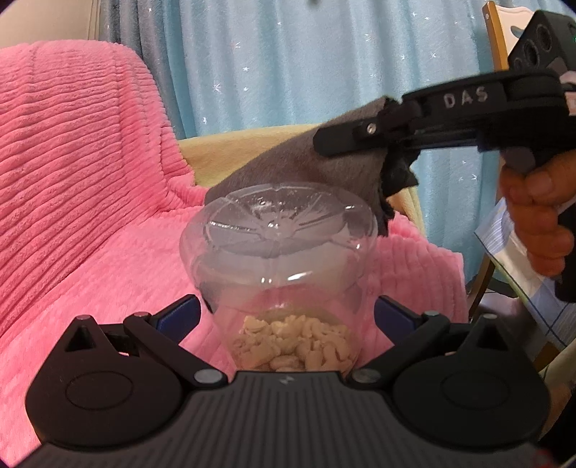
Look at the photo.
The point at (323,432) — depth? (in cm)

4.3 centimeters.

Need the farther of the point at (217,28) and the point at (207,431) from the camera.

The point at (217,28).

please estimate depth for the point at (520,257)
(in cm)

43.5 centimeters.

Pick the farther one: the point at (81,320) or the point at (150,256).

The point at (150,256).

